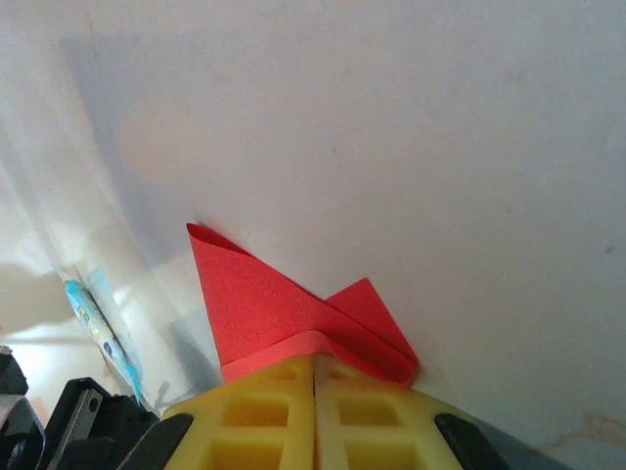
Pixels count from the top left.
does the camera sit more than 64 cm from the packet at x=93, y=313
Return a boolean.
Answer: false
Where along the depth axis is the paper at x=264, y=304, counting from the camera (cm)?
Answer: The depth is 10.4 cm.
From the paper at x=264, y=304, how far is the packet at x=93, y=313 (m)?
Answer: It comes to 0.404 m.
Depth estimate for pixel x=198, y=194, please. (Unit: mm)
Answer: Roughly 114 mm.
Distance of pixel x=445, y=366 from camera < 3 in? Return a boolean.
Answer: true
